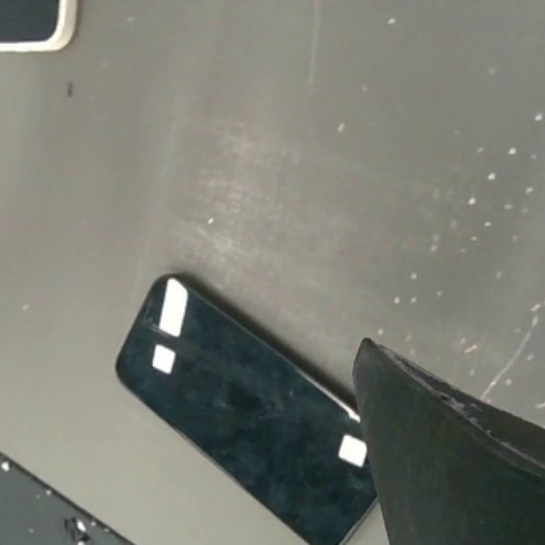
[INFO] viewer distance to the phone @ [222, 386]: 314 millimeters
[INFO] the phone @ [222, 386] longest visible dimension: 146 millimeters
